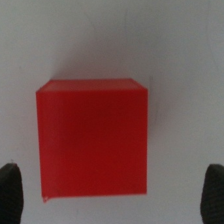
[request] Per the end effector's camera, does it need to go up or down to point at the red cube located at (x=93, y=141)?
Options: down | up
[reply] up
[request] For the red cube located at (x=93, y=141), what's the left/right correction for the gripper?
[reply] left 0.3 inches
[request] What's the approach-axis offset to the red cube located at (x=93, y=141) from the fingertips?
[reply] 0.5 inches
